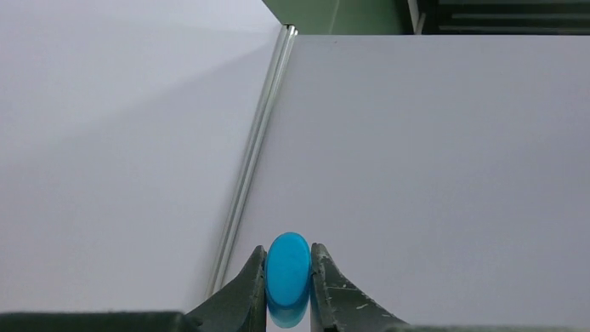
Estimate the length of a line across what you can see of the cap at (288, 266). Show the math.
Real size: about 3.2 cm
Opposite edges: (288, 232), (288, 328)
Size in the image = 328 - 232 = 96 px
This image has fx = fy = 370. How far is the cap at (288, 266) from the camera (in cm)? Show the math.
Depth = focal length * real size / size in the image = 370 * 3.2 / 96 = 12.3 cm
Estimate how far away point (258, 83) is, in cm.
91.7
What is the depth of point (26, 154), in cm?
49.7
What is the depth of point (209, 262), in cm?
90.6
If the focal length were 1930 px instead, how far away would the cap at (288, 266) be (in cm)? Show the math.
Depth = focal length * real size / size in the image = 1930 * 3.2 / 96 = 64.3 cm
